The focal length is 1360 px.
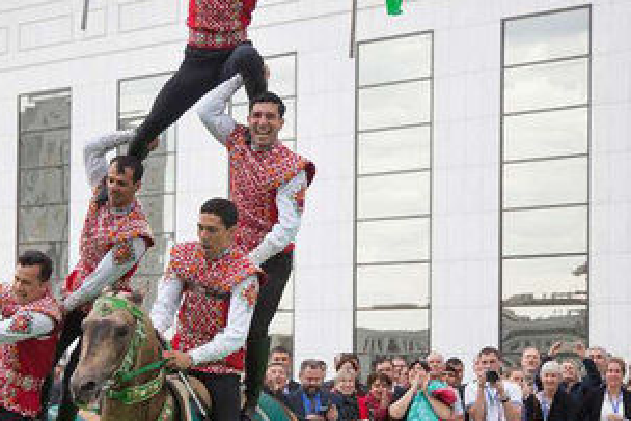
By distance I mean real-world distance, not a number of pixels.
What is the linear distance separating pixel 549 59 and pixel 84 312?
50.1 ft

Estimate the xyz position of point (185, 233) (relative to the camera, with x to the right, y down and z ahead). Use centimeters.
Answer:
(-251, 44, 2622)

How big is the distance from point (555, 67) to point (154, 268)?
9.00 meters

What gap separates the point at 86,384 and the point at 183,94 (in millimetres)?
2350

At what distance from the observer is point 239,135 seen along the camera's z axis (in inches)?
333

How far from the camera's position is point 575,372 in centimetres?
1493

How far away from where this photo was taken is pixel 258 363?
8450 millimetres

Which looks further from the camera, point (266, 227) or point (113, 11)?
point (113, 11)

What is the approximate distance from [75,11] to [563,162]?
37.8ft

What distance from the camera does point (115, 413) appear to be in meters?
7.14

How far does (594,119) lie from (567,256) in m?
2.20

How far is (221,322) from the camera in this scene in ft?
26.2

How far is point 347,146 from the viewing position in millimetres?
24353

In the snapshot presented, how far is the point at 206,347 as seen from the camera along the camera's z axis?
7461 mm

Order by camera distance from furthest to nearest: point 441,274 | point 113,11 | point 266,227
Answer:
point 113,11 > point 441,274 > point 266,227

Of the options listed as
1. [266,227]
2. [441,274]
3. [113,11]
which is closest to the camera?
[266,227]

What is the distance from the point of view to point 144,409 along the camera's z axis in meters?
7.25

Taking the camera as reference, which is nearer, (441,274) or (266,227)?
(266,227)

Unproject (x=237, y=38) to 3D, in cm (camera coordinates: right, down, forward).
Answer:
(-47, -104, 826)

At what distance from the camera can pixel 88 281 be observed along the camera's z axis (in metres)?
8.12

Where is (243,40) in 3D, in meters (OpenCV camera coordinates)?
(-0.44, -1.03, 8.30)

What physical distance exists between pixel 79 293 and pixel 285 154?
1514mm
